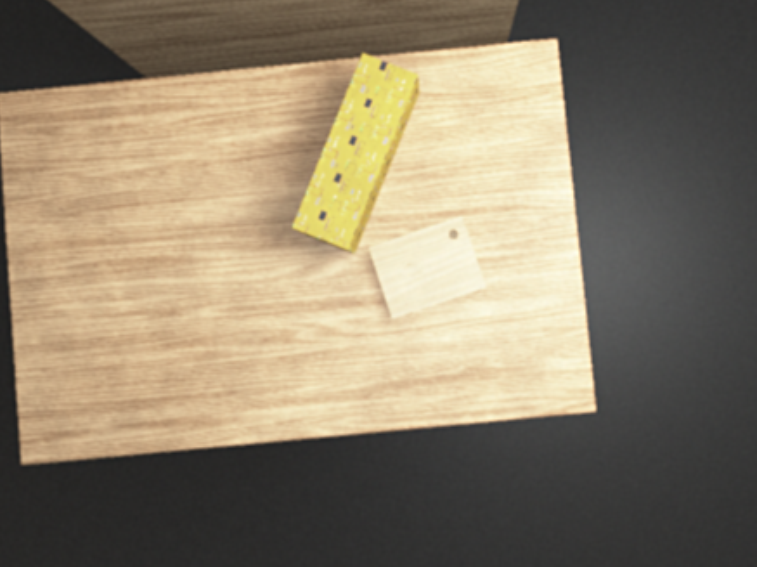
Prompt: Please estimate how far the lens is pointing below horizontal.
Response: 86°

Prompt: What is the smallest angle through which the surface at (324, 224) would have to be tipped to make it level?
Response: 0°

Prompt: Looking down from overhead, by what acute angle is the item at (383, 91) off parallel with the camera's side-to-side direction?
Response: 68°

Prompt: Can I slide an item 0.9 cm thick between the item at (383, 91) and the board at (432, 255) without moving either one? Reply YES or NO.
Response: YES

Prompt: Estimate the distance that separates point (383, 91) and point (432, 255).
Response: 22.6 cm

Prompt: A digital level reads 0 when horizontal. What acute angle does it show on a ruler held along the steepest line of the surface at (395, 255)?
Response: 0°

